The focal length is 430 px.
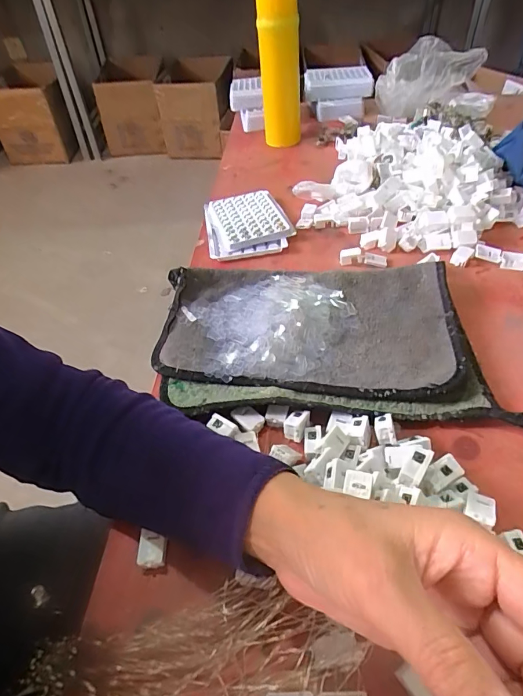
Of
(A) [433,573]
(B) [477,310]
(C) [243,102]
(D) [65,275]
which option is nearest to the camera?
(A) [433,573]

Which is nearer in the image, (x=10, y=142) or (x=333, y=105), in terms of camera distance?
(x=333, y=105)

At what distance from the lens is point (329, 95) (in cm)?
85.0

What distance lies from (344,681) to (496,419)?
22.3 cm

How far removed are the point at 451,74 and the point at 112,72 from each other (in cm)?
184.7

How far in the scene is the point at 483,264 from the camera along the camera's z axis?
1.620 feet

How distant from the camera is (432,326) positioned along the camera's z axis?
420 millimetres

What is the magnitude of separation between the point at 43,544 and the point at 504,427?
1.343ft

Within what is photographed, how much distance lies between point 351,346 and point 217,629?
25.6 centimetres

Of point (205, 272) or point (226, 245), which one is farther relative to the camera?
point (226, 245)

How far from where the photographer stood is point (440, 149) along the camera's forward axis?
1.923 ft

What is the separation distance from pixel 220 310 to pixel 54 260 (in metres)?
1.345

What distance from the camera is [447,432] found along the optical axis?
1.148 ft

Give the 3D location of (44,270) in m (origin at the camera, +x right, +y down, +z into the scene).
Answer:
(-0.782, -0.281, 1.558)

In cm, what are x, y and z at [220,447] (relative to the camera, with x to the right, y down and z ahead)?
(-2.4, 5.9, 25.5)

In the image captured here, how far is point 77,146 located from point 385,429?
2.074 m

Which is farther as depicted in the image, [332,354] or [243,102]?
[243,102]

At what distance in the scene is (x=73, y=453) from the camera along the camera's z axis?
288 millimetres

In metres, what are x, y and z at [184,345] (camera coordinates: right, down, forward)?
(-0.076, -0.003, 0.428)

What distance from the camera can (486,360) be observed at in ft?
1.324

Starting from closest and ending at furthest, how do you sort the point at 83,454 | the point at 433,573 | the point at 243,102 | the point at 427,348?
the point at 433,573 < the point at 83,454 < the point at 427,348 < the point at 243,102

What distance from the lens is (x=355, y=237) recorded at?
1.802 ft

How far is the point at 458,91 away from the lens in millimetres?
752
